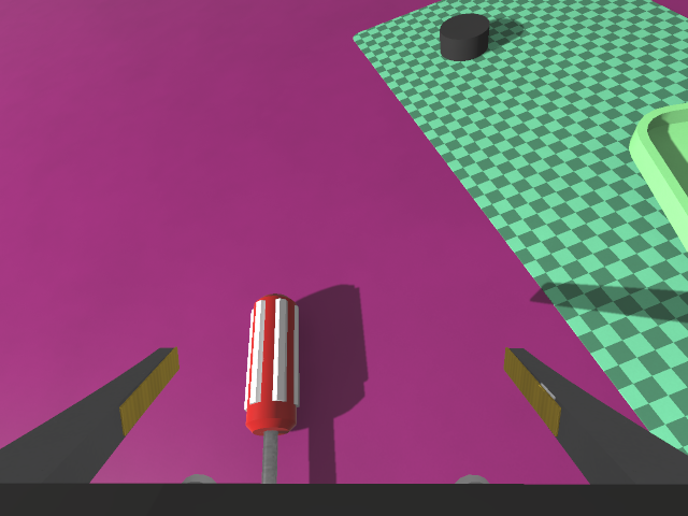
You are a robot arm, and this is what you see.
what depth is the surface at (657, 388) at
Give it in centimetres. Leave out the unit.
16.5
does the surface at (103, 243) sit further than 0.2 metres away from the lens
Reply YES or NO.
YES
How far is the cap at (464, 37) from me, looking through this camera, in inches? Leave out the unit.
11.9
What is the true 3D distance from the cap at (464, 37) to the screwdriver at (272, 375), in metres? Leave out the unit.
0.274
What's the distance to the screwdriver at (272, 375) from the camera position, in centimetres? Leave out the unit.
17.9
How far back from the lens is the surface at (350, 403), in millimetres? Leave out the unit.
187
